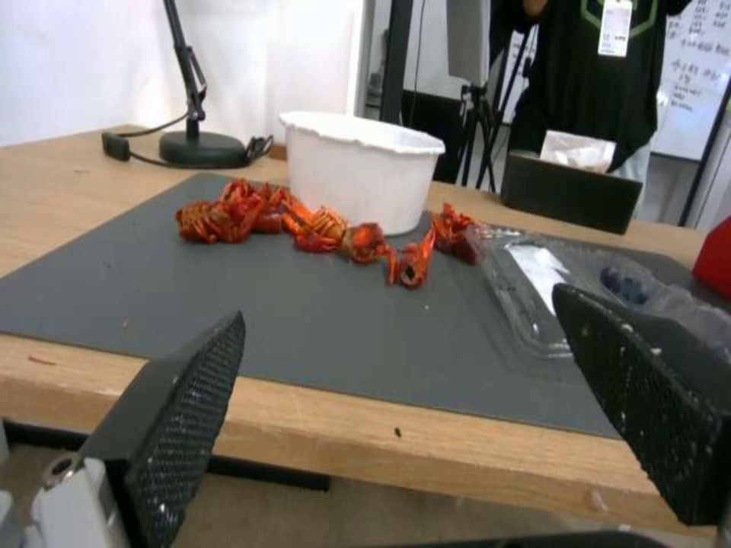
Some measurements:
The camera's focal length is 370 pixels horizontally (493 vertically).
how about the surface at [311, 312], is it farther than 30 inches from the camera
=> Nope
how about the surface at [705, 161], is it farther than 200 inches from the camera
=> Nope
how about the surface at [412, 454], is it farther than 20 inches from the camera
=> Nope
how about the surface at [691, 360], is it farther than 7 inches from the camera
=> Nope
